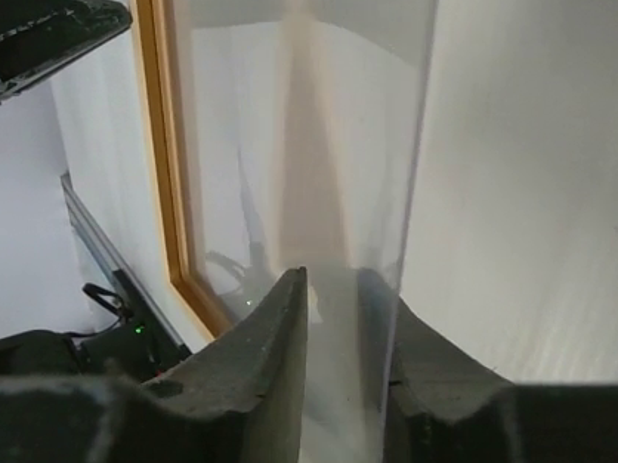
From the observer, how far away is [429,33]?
0.599 ft

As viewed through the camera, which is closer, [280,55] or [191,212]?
[280,55]

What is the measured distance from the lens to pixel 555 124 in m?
0.153

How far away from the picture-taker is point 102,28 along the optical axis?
1.091ft

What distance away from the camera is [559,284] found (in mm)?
168

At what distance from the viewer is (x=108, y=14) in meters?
0.332

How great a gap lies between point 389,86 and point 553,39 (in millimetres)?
71

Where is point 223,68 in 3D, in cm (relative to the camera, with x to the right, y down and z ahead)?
(-4.7, -9.0, 32.0)

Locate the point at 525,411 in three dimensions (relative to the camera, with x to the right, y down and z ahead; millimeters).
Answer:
(12, 10, 33)

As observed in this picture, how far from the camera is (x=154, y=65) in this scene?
372mm

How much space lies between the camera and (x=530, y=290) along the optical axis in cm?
17.9

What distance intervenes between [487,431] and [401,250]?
0.197m

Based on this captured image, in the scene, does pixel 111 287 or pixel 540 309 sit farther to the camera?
pixel 111 287

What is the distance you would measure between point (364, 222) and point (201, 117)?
16.3 cm

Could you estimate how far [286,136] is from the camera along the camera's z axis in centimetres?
28.4

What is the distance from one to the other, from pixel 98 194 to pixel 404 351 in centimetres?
65.0

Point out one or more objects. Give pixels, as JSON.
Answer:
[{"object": "clear pane", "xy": [300, 79]}]

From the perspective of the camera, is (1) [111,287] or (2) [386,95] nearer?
(2) [386,95]
